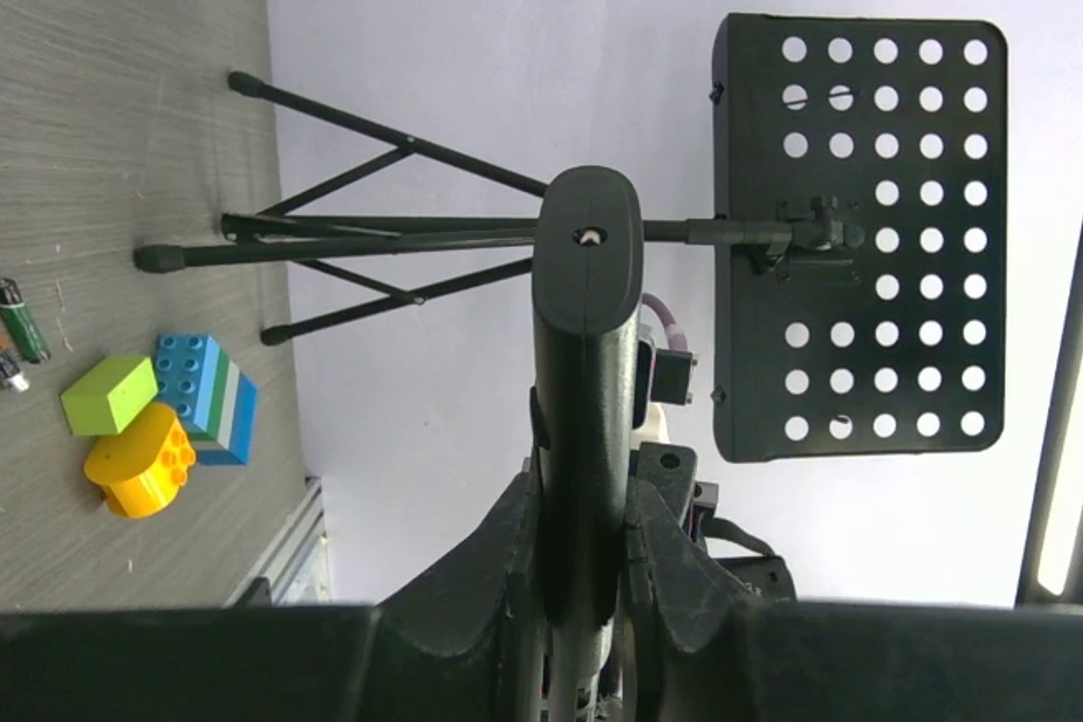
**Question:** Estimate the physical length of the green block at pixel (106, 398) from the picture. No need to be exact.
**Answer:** 2 inches.

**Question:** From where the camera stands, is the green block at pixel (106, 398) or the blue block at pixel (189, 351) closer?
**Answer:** The green block.

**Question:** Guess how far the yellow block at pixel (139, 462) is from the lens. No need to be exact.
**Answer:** 16 inches.

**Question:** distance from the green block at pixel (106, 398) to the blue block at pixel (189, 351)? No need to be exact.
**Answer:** 4 inches.

